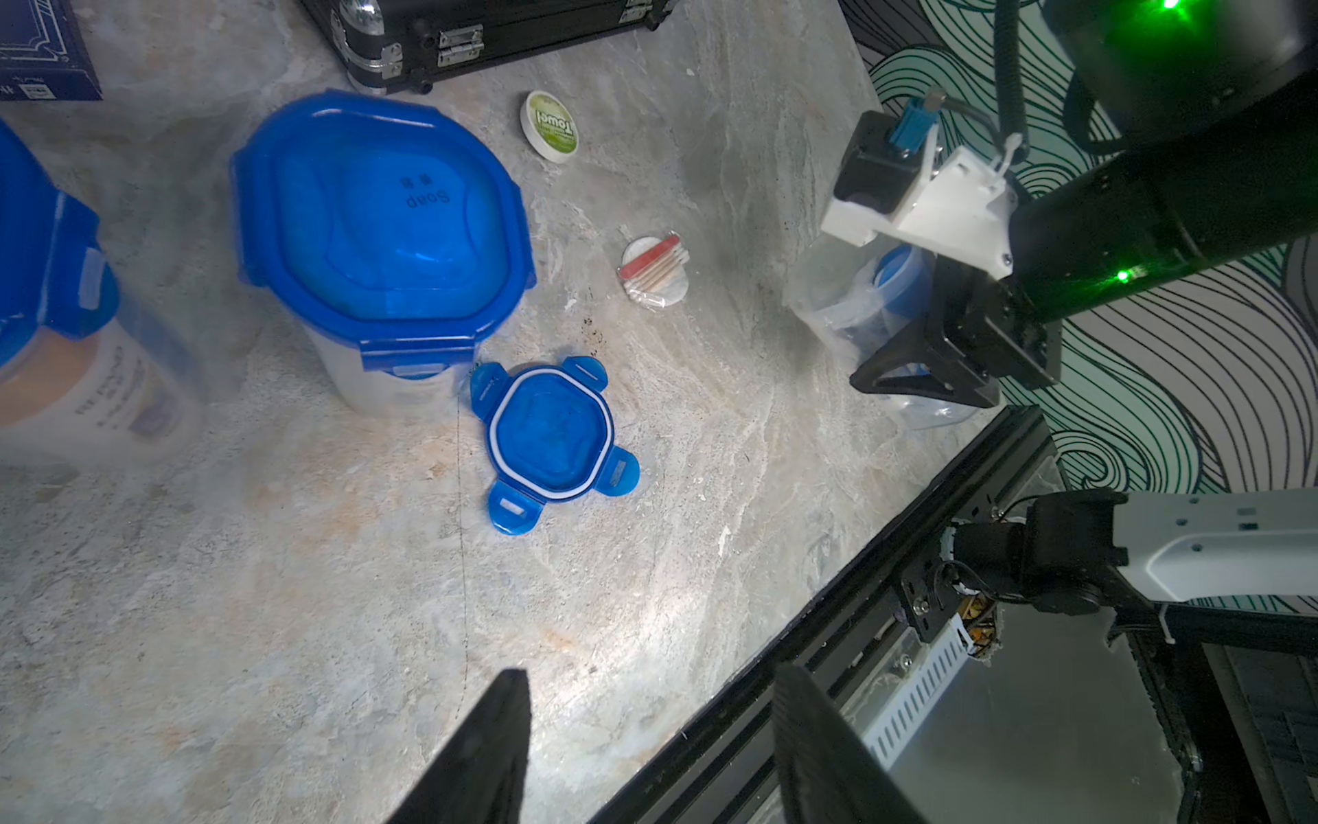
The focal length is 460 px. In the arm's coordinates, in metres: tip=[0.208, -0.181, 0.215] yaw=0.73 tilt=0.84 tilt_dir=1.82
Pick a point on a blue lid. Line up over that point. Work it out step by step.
Blue lid: at (382, 215)
Going straight down, the gripper lands at: (488, 594)
Offset right in the image ≈ -0.065 m
Offset up in the image ≈ 0.122 m
Image right, in the arm's axes = (cos(yaw), sin(yaw)) = (cos(0.73), sin(0.73)) = (0.745, 0.667)
Image up, in the arm's axes = (-sin(yaw), cos(yaw)) = (-0.667, 0.745)
Move = offset right × image right + offset up × image up = -0.065 × (0.745, 0.667) + 0.122 × (-0.667, 0.745) = (-0.130, 0.048) m
New position = tip + move = (0.208, -0.181) + (-0.130, 0.048) = (0.078, -0.133) m
Distance to move = √((-0.130)² + 0.048²) = 0.139 m
Lined up already (within 0.02 m)? 0.139 ≥ 0.02, so no
